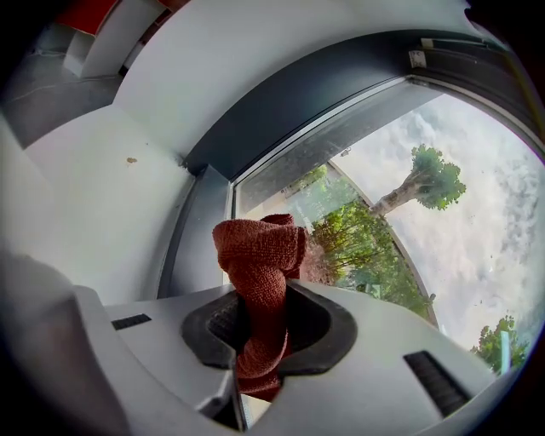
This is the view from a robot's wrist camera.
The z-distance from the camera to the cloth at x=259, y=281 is 7.6 centimeters.
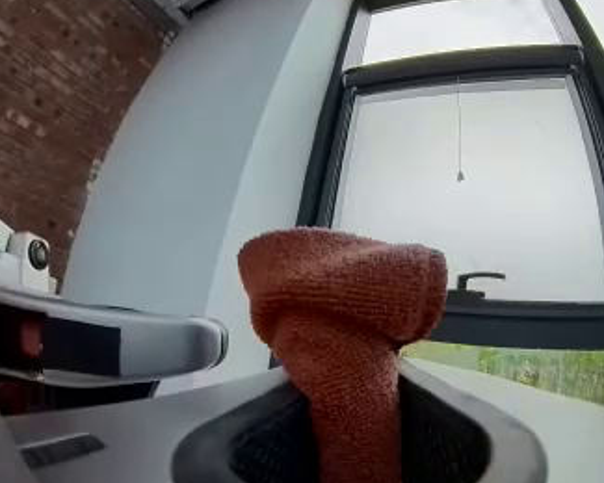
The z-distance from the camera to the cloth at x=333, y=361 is 7.5 centimeters.
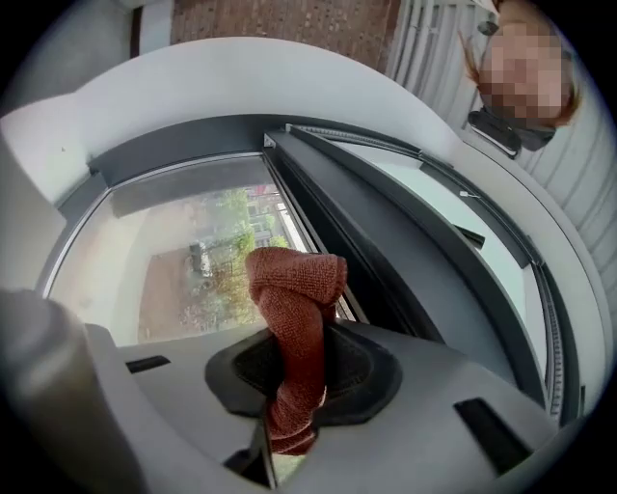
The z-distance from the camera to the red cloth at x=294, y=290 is 8.5 centimeters.
